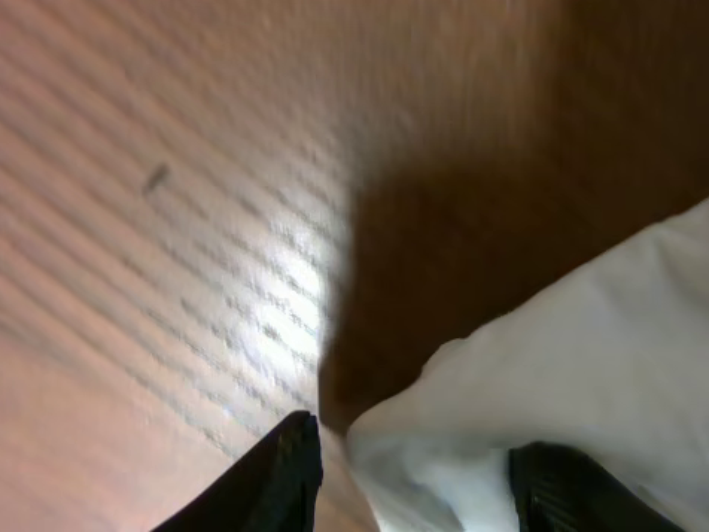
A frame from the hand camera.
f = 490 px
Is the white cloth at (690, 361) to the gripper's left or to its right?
right
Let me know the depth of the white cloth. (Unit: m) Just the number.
0.089
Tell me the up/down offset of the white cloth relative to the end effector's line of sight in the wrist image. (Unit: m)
0.017 up
